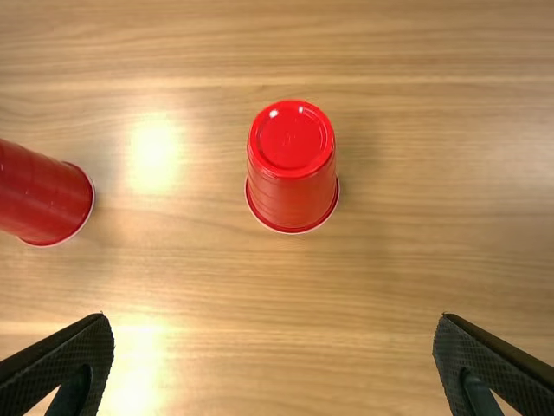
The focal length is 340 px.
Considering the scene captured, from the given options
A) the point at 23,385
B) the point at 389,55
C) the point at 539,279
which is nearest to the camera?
the point at 23,385

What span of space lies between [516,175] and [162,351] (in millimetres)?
387

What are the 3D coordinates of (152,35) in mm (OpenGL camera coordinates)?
(-145, 213, -408)

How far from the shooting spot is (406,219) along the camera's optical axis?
1.081 ft

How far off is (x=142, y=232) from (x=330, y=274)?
194 mm

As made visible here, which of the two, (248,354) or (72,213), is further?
(72,213)

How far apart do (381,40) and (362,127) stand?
115 millimetres

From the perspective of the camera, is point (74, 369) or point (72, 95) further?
point (72, 95)

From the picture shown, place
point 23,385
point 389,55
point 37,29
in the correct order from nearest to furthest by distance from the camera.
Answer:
point 23,385 → point 389,55 → point 37,29

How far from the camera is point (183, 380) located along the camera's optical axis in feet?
1.005

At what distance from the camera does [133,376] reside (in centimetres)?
31.0

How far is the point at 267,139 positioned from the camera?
0.241 metres

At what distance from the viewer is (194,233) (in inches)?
13.43

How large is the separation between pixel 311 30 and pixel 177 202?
9.96 inches

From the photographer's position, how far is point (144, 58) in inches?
15.77

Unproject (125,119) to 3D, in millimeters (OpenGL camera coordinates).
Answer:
(-167, 103, -381)

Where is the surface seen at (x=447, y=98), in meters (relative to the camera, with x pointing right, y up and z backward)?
(0.190, 0.120, -0.359)

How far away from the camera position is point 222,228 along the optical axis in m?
0.340

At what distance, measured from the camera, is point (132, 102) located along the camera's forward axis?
0.386m

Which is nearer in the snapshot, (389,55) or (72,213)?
(72,213)

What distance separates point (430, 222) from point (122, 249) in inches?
12.18

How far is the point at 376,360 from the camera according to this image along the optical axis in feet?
0.981

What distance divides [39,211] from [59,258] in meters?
0.063
